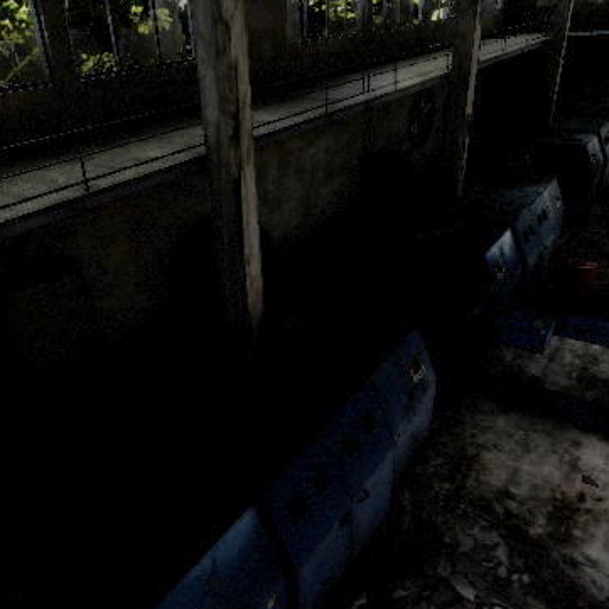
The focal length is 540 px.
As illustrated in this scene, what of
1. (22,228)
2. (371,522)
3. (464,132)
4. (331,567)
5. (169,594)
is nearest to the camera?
(169,594)

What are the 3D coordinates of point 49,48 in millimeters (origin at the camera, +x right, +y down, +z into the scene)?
(-3725, -3740, 7400)

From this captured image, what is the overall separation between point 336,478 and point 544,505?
3.09 m

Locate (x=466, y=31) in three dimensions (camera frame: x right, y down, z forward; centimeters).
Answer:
(372, -645, 1319)

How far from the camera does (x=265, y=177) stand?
12610 mm

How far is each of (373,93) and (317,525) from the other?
8804mm

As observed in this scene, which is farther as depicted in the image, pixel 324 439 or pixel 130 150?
pixel 130 150

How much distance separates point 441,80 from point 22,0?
1542 centimetres

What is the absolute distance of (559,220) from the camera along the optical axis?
1321 centimetres

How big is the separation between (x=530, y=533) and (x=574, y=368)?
382 cm

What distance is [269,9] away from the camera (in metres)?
11.2

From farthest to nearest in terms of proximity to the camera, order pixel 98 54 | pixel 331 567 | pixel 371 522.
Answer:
1. pixel 98 54
2. pixel 371 522
3. pixel 331 567

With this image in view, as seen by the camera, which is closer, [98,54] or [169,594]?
[169,594]

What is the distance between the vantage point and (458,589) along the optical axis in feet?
18.5

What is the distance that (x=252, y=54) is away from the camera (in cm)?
1115

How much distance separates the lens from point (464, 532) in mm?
6807

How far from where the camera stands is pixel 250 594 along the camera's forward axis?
4.75 m

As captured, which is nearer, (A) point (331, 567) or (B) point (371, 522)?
(A) point (331, 567)

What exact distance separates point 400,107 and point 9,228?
15044 millimetres

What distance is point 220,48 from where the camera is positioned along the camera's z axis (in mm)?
6356

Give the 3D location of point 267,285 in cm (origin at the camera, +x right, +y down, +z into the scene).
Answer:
(-83, -39, 1132)

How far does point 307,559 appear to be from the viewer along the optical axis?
5.22 metres

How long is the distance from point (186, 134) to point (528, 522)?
7.21m
